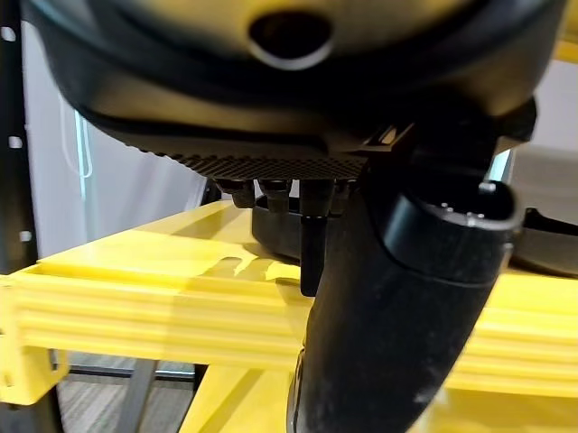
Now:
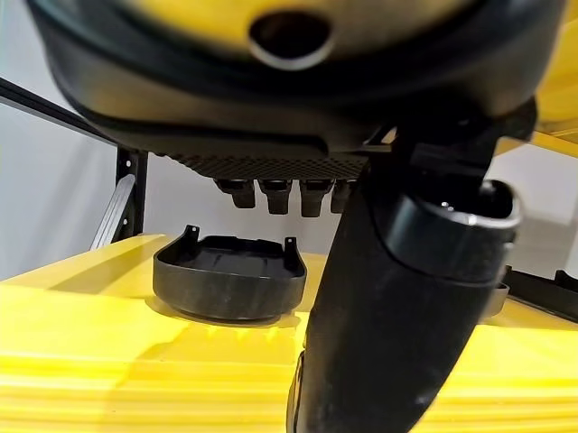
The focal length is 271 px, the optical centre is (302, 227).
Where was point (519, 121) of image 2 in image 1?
on the gripper
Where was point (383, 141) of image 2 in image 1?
on the gripper
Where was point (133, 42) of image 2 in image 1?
on the gripper
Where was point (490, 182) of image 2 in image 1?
on the gripper
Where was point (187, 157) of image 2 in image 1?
on the gripper
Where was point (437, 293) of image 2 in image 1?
on the gripper
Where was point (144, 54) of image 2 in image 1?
on the gripper
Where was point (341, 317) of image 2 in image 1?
on the gripper
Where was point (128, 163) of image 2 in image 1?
hidden
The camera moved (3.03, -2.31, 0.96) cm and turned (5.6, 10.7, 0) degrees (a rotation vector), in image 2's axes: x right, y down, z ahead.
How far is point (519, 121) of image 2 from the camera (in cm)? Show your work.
Match in image 1: it moves with the camera, so can't triangulate
Estimated depth ~ 5.8 cm
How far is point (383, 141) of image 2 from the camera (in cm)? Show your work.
Match in image 1: it moves with the camera, so can't triangulate
Estimated depth ~ 6.0 cm
